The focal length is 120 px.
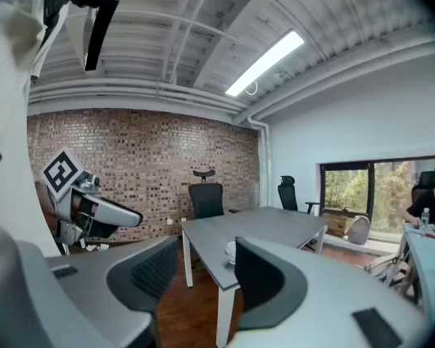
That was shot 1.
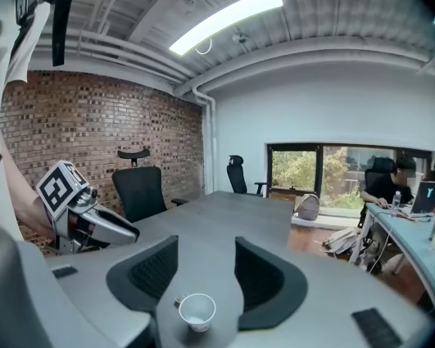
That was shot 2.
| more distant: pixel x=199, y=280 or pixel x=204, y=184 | pixel x=204, y=184 |
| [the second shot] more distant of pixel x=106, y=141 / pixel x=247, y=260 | pixel x=106, y=141 |
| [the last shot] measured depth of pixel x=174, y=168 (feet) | 6.7 |
